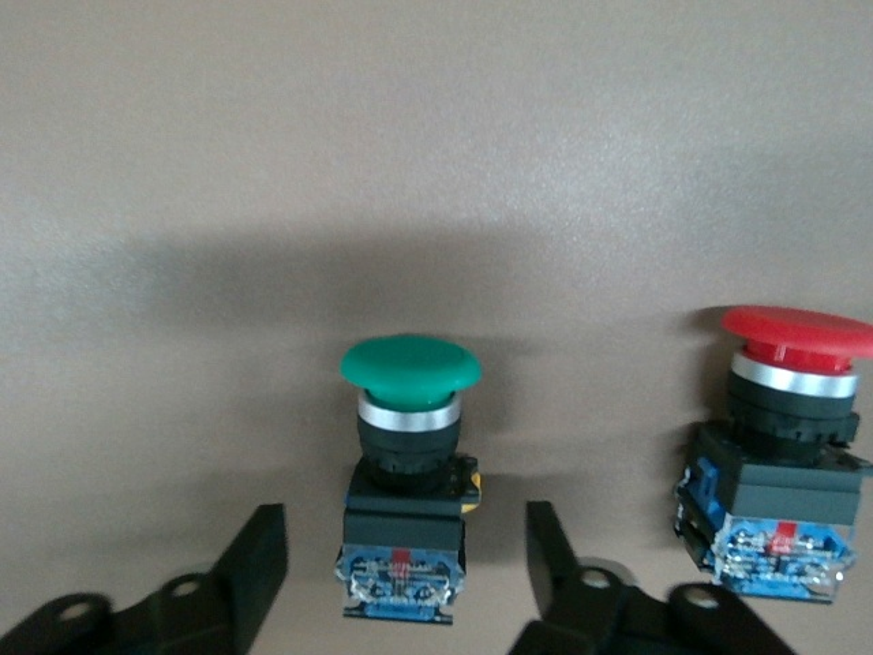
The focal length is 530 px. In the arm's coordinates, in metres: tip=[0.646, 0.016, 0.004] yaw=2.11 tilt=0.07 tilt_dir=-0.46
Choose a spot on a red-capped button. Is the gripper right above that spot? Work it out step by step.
Red-capped button: at (783, 437)
Where the gripper would land: (404, 521)
Error right in the picture: about 0.103 m
Error up in the picture: about 0.034 m
Picture right, in the arm's axes = (cos(yaw), sin(yaw)) = (cos(2.11), sin(2.11)) = (-0.513, 0.858)
Picture up, in the arm's axes = (-sin(yaw), cos(yaw)) = (-0.858, -0.513)
Move = error right * picture right + error up * picture up = 0.103 * (-0.513, 0.858) + 0.034 * (-0.858, -0.513) = (-0.082, 0.071) m
Target = tip + move = (0.646, 0.016) + (-0.082, 0.071) = (0.564, 0.087) m
Length of the move = sqrt((-0.082)^2 + 0.071^2) = 0.108 m
Lined up (within 0.02 m)? 0.108 >= 0.02, so no
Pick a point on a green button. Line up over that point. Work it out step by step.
Green button: at (409, 472)
Where the gripper would land: (404, 521)
Error right in the picture: about 0.004 m
Error up in the picture: about 0.023 m
Picture right, in the arm's axes = (cos(yaw), sin(yaw)) = (cos(2.11), sin(2.11)) = (-0.513, 0.858)
Picture up, in the arm's axes = (-sin(yaw), cos(yaw)) = (-0.858, -0.513)
Move = error right * picture right + error up * picture up = 0.004 * (-0.513, 0.858) + 0.023 * (-0.858, -0.513) = (-0.022, -0.008) m
Target = tip + move = (0.646, 0.016) + (-0.022, -0.008) = (0.624, 0.008) m
Length of the move = sqrt((-0.022)^2 + (-0.008)^2) = 0.023 m
Lined up to begin with (within 0.02 m)? 0.023 >= 0.02, so no
